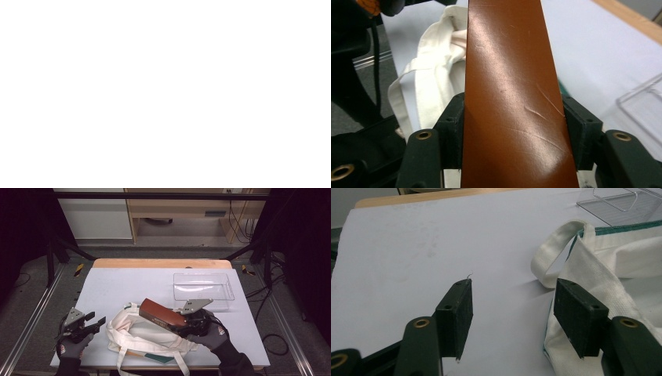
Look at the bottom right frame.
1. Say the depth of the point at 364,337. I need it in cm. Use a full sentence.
The point at 364,337 has a depth from the camera of 16.4 centimetres.
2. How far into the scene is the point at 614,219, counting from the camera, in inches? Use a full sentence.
The distance from the camera to the point at 614,219 is 13.3 inches.
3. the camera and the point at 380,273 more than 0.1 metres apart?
Yes.
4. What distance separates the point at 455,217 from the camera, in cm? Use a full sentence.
From the lens, the point at 455,217 is about 32.2 centimetres away.
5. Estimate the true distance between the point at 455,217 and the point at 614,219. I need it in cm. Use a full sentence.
The 3D distance between the point at 455,217 and the point at 614,219 comes to 31.7 centimetres.
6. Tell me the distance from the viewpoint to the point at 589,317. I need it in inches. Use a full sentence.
The distance between the lens and the point at 589,317 is 2.8 inches.
